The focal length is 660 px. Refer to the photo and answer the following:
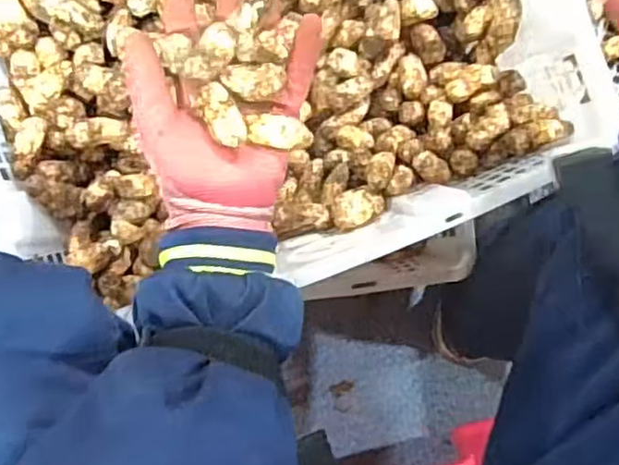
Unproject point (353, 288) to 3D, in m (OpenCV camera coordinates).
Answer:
(0.043, 0.055, 0.661)

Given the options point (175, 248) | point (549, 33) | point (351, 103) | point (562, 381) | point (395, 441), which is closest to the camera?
point (175, 248)

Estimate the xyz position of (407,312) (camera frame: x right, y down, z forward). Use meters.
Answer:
(0.121, 0.099, 0.832)

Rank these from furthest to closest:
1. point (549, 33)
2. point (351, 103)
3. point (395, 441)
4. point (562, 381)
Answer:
point (395, 441) → point (351, 103) → point (549, 33) → point (562, 381)

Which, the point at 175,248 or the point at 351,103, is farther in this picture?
the point at 351,103

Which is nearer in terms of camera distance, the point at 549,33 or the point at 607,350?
the point at 607,350

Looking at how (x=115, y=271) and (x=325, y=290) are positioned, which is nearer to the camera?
(x=115, y=271)

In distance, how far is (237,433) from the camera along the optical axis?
12.52 inches

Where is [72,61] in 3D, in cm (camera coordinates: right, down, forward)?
(-19.4, -14.0, 53.2)

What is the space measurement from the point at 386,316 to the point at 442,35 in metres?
0.361

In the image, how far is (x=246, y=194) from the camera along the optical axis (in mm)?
396

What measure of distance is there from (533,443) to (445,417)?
0.388 meters

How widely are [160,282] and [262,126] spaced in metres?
0.113

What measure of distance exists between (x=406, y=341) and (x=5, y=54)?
0.553 meters

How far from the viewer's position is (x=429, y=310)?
832mm

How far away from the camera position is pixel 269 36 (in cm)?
40.8

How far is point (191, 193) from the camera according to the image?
1.264ft

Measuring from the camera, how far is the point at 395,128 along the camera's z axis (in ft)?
1.984

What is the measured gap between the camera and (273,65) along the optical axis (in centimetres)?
40.2

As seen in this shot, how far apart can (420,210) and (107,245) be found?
0.254 m

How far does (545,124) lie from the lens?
0.548 m

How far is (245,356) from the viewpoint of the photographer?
36.9 centimetres
